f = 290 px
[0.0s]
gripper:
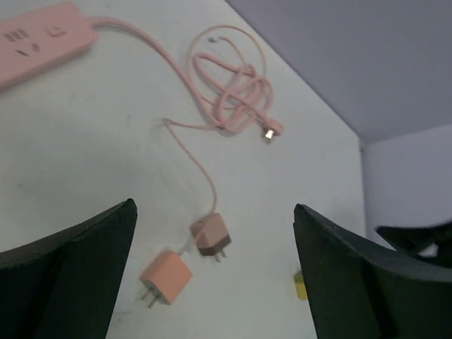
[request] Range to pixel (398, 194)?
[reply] approx. 86.3 centimeters
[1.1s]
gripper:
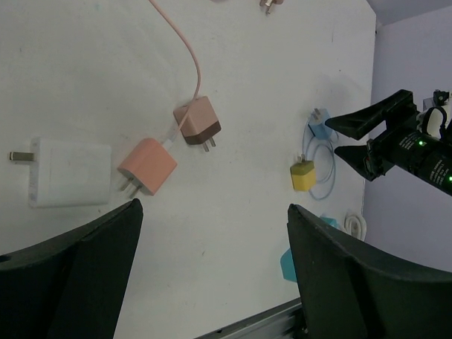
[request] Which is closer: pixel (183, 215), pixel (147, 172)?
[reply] pixel (147, 172)
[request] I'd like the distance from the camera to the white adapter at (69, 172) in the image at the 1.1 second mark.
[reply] approx. 23.0 centimeters
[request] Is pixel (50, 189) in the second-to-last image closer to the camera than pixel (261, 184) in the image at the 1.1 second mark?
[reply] yep
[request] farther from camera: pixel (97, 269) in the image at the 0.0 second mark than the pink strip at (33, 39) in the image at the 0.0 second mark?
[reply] nope
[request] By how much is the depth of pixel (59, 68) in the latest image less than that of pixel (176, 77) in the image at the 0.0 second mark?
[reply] 16.6 centimeters
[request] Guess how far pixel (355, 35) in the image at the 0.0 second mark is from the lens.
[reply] approx. 57.3 centimeters
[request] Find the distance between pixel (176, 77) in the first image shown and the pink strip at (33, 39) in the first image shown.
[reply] approx. 18.3 centimeters
